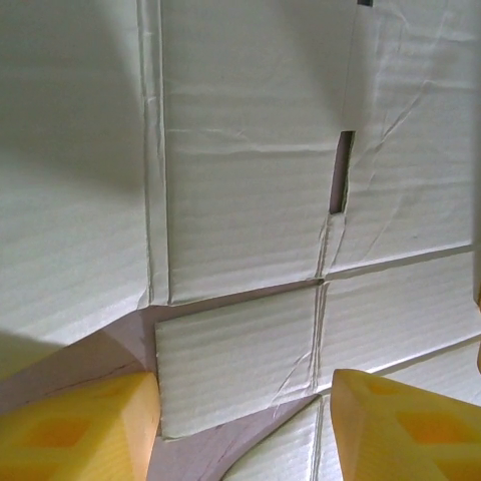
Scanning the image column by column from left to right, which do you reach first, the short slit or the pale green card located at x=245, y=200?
The pale green card.
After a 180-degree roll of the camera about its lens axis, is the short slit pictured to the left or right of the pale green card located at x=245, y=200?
Left.
